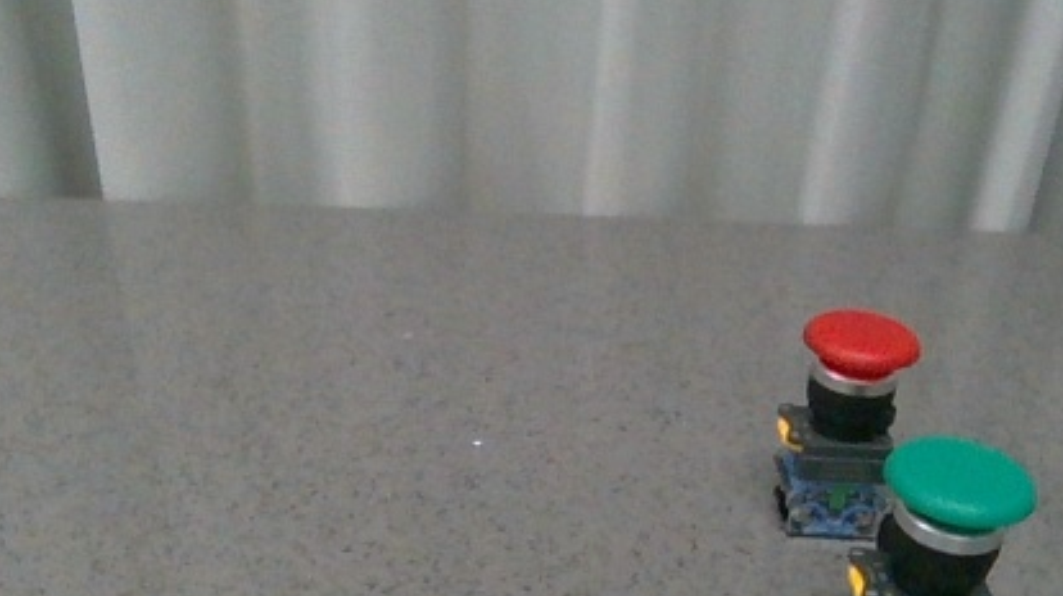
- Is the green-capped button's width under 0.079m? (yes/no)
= yes
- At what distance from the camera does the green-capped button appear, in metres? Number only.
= 0.266
